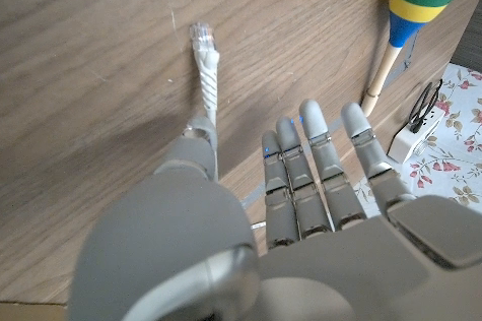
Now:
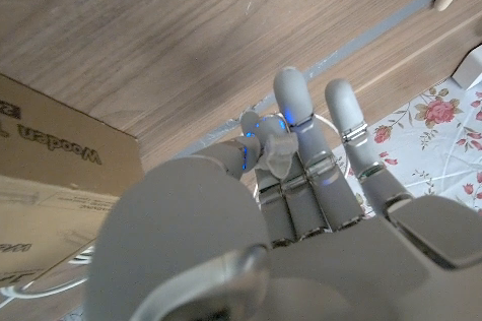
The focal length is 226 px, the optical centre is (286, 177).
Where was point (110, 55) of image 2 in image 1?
[31, 225]
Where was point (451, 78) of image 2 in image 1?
[387, 156]
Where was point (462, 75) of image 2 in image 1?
[395, 153]
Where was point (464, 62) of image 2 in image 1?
[393, 143]
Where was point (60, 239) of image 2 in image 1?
out of view
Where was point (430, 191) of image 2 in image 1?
hidden
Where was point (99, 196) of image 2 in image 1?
out of view
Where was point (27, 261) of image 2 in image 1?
out of view
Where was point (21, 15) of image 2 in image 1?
out of view
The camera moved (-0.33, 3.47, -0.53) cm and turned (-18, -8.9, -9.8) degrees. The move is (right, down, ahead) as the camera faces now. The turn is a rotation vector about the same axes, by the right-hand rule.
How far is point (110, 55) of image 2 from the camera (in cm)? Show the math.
In image 1: (31, 225)
Lens distortion: small, but non-square pixels can throw off triangulation
Depth ≈ 15.5 cm
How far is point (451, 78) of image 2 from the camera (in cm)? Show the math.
In image 1: (387, 156)
Lens distortion: small, but non-square pixels can throw off triangulation
Depth ≈ 51.0 cm
